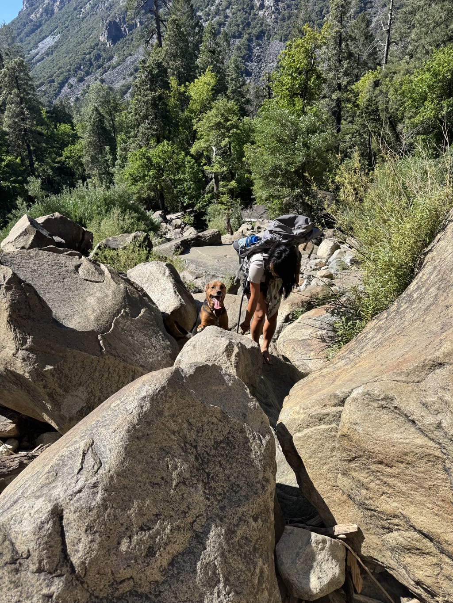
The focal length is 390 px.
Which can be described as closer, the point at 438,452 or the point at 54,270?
the point at 438,452

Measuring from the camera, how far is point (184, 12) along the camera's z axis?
41.1m

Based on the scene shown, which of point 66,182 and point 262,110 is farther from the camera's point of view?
point 66,182

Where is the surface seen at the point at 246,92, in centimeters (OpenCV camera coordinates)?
(199, -2066, 3831)

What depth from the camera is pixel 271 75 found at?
25734 millimetres

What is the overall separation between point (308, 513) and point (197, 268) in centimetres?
837

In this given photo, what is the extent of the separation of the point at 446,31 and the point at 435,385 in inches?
1244

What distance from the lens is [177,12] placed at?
41.0m

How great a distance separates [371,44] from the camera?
122 ft

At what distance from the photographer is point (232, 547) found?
187 cm

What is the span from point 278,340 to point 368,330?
202 centimetres

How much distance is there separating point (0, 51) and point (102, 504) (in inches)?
2461

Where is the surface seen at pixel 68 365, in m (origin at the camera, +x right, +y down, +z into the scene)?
(-1.27, 0.52, 3.12)

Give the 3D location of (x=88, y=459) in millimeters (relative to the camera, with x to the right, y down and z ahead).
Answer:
(-618, 711, 1741)

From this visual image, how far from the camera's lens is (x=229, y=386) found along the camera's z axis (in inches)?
94.0

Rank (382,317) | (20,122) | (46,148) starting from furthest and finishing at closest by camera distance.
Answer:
(46,148), (20,122), (382,317)

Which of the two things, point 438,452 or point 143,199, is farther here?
point 143,199

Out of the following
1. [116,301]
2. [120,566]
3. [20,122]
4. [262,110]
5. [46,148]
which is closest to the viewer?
[120,566]

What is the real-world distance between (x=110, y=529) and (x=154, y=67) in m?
28.0

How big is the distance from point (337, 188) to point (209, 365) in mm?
17774

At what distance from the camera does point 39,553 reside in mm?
1525

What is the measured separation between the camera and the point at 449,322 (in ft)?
7.09

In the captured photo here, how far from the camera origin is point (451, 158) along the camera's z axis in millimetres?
3965
